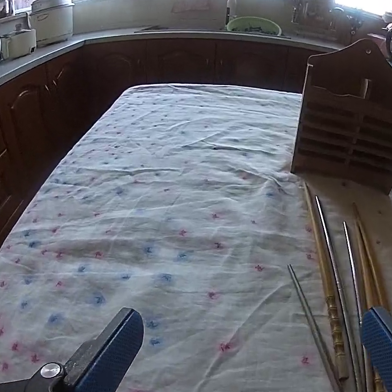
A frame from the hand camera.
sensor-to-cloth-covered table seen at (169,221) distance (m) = 0.286
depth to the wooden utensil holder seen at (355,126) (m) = 0.302
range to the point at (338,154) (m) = 0.329
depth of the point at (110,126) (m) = 0.477
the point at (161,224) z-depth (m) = 0.283
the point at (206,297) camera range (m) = 0.218
